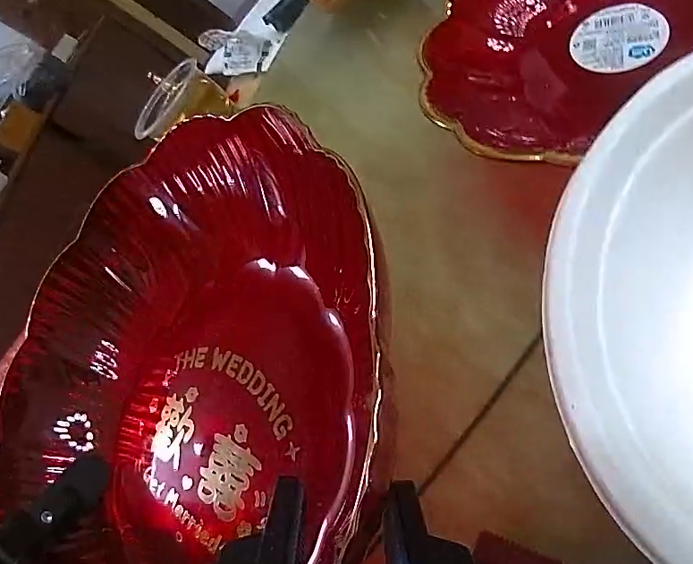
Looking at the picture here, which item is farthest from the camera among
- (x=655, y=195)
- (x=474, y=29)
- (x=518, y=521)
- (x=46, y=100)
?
(x=46, y=100)

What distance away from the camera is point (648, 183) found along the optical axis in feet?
0.37

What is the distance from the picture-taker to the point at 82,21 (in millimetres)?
1262

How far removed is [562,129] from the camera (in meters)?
0.17

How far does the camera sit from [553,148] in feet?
0.50

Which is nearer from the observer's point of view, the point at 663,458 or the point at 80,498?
the point at 663,458

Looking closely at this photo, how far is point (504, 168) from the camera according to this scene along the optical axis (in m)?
0.23

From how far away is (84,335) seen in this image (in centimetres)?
21.6

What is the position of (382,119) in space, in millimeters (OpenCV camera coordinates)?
(20, -94, 309)

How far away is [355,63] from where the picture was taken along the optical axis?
358 mm

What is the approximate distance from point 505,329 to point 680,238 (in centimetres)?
9.2

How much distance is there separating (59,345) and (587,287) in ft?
0.68

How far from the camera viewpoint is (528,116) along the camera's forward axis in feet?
0.58

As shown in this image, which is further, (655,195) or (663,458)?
(655,195)

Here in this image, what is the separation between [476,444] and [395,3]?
31.3 centimetres

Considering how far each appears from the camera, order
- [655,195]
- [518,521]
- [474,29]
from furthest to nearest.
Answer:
[474,29], [518,521], [655,195]

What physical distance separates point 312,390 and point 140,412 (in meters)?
0.09

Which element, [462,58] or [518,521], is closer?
[518,521]

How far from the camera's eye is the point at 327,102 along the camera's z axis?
35.8 centimetres

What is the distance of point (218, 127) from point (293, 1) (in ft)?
1.18

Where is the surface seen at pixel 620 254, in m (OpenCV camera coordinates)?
(0.059, -0.008, 0.110)

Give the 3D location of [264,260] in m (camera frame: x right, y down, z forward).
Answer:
(-0.028, -0.008, 0.191)

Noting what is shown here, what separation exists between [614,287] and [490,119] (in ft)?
0.30
